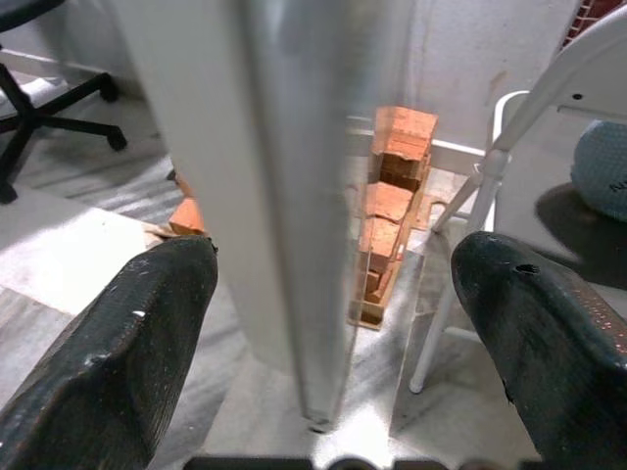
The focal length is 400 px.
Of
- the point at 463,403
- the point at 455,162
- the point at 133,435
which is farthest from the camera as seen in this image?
the point at 455,162

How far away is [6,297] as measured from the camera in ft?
3.15

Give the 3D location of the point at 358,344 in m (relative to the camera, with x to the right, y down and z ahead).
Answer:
(0.090, 0.236, 0.845)

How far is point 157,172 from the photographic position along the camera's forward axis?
1.20 meters

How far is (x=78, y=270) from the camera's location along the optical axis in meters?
1.00

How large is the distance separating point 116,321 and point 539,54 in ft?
3.40

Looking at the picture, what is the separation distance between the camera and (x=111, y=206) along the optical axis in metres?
1.13

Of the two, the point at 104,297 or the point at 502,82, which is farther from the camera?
the point at 502,82

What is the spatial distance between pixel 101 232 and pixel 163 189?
0.20 metres

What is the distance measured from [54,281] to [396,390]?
33.83 inches

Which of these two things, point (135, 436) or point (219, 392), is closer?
point (135, 436)

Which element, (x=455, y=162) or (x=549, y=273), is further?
(x=455, y=162)

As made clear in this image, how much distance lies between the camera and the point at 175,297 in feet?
0.24

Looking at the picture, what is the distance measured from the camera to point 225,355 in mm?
846

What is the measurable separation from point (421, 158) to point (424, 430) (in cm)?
58.0

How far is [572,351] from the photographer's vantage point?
2.39 inches

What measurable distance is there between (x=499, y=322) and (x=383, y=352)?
2.592 feet

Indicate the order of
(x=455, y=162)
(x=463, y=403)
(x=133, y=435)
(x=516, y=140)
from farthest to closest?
(x=455, y=162), (x=463, y=403), (x=516, y=140), (x=133, y=435)

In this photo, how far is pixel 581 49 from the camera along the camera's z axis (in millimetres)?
298

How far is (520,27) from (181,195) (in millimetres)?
939

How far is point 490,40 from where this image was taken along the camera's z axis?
0.88m

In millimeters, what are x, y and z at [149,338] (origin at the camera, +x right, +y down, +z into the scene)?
(-27, 17, 63)

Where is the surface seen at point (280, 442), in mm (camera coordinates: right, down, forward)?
(-66, 390, 737)
